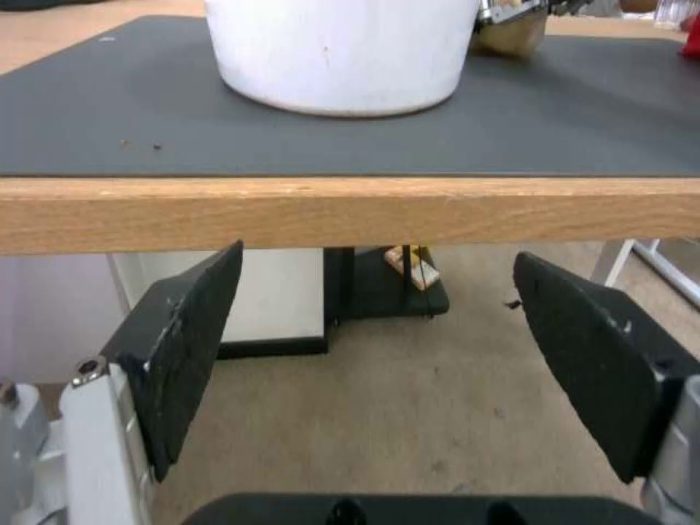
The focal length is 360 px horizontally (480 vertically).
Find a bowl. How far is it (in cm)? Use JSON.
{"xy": [339, 52], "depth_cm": 20.4}
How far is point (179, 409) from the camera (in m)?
0.091
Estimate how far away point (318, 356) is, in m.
1.113
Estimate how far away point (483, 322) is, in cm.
124.5
